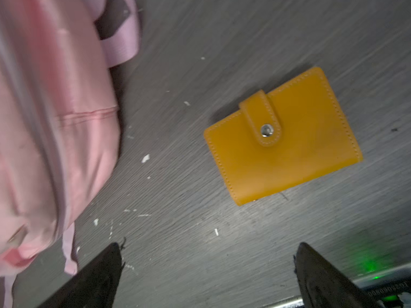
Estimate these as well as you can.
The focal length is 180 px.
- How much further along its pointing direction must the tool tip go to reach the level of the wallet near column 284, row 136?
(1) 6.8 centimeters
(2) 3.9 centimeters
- (1) 6.8 centimeters
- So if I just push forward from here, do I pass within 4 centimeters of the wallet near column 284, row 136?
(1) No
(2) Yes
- (1) No
